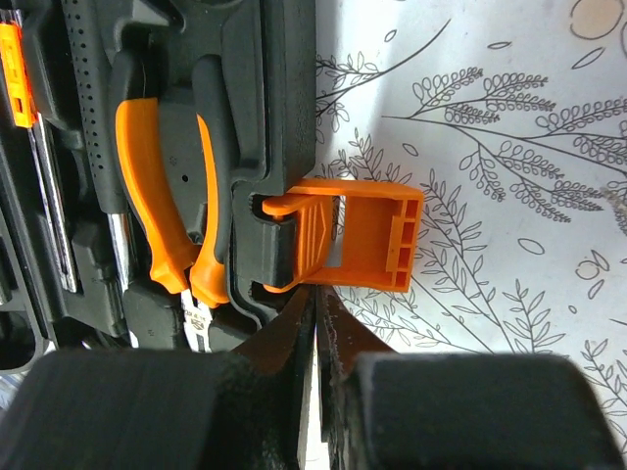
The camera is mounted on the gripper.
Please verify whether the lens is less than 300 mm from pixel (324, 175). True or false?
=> True
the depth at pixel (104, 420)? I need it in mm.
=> 31 mm
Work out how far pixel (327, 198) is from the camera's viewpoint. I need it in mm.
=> 127 mm
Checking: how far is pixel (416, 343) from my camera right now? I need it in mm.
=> 147 mm
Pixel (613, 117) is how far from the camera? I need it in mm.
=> 96 mm
